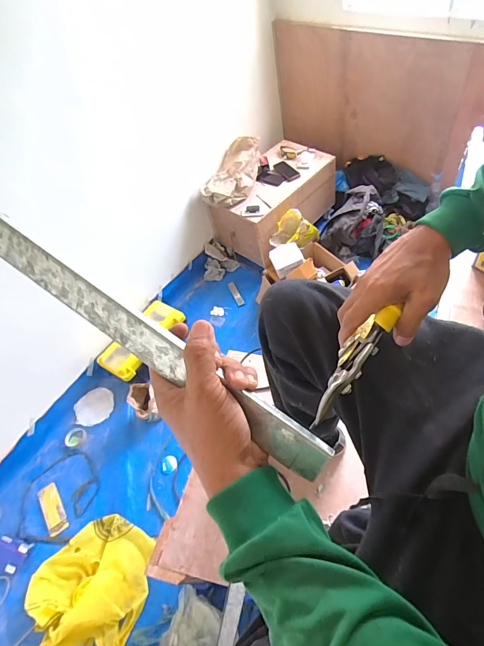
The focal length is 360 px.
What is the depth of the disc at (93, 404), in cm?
167.4
